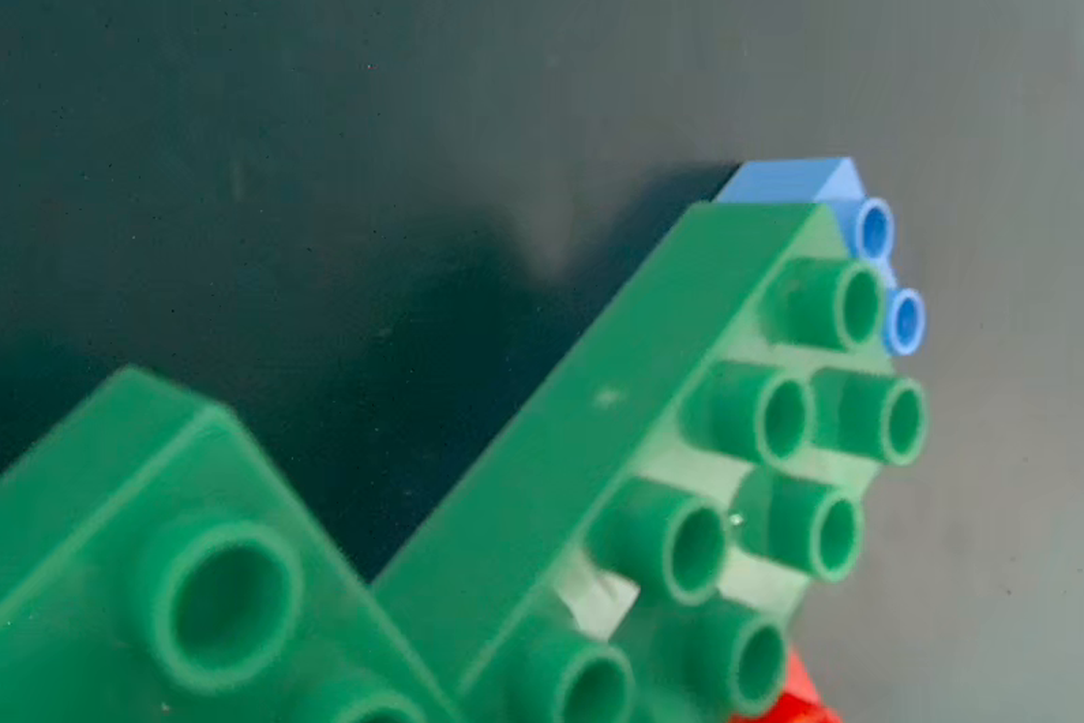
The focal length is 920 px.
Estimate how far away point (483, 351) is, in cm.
11.5
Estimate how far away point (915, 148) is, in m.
0.171
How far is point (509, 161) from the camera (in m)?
0.116
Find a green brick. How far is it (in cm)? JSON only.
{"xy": [685, 463], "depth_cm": 9.1}
